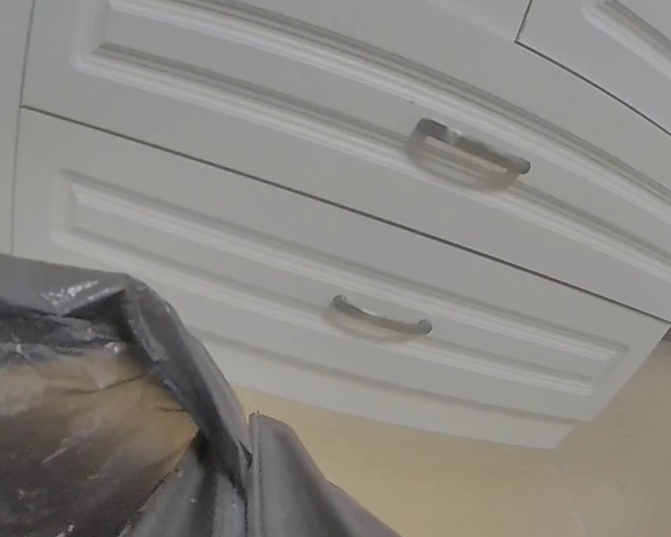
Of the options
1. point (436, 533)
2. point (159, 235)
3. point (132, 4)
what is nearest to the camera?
point (132, 4)

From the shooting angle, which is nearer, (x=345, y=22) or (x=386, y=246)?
(x=345, y=22)

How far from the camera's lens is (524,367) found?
493 millimetres

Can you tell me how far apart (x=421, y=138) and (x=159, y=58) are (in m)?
0.225

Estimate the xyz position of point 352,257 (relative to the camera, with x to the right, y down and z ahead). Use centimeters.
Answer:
(1.7, -1.1, 39.0)

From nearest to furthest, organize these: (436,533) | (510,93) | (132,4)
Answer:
(132,4), (510,93), (436,533)

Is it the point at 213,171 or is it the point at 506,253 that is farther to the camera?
the point at 506,253

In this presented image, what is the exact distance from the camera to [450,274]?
0.408m

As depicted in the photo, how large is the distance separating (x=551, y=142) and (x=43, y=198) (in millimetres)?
482

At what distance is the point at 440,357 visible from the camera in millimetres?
468

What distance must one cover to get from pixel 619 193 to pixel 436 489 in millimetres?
378

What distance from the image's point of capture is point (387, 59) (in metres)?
0.299

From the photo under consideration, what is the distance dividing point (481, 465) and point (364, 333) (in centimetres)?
27.9

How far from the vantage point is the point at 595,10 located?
292 millimetres

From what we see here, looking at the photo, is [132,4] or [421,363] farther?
[421,363]

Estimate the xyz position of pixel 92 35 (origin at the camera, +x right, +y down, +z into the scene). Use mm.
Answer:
(-193, -190, 261)

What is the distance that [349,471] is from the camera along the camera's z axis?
1.490 feet

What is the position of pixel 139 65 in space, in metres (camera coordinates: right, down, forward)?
(-0.154, -0.164, 0.280)

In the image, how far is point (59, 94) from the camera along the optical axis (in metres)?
0.282

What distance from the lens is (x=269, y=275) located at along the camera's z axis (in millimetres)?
395

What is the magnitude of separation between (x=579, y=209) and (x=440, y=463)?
1.123 ft

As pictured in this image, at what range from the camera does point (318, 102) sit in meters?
0.312

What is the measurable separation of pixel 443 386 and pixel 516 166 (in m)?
0.270
